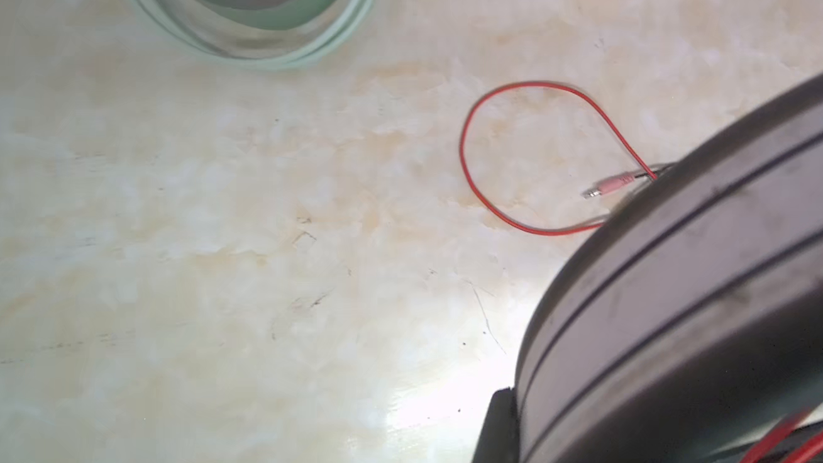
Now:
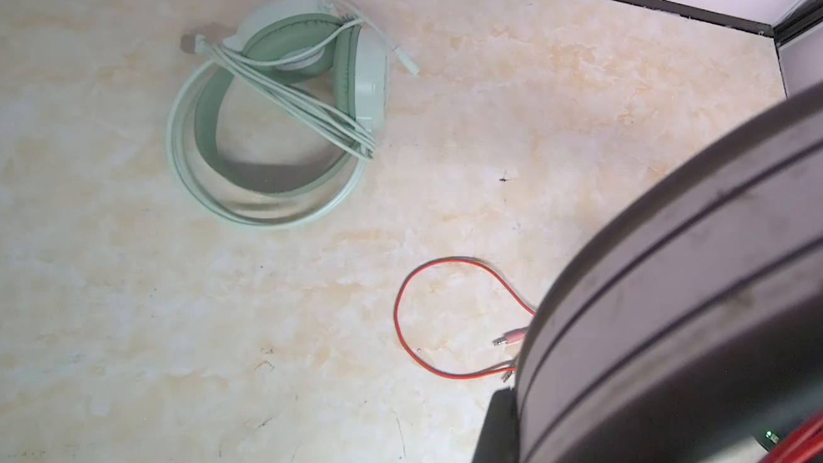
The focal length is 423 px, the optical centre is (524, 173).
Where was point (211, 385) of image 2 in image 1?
[247, 263]
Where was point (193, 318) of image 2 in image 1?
[208, 188]
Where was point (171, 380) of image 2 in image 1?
[200, 259]
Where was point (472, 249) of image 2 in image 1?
[543, 76]
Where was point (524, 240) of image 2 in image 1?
[611, 60]
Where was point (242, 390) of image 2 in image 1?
[284, 267]
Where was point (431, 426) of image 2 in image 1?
[517, 297]
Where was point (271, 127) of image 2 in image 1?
out of view
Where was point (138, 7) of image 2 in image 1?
out of view
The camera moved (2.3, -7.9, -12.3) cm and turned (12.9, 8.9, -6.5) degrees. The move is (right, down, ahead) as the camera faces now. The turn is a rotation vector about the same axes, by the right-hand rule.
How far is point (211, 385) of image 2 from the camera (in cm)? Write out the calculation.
In image 1: (247, 263)
Lens distortion: small, but non-square pixels can throw off triangulation
Estimated depth ≈ 38.1 cm
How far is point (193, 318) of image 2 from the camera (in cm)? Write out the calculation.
In image 1: (208, 188)
Lens distortion: small, but non-square pixels can throw off triangulation
Estimated depth ≈ 38.8 cm
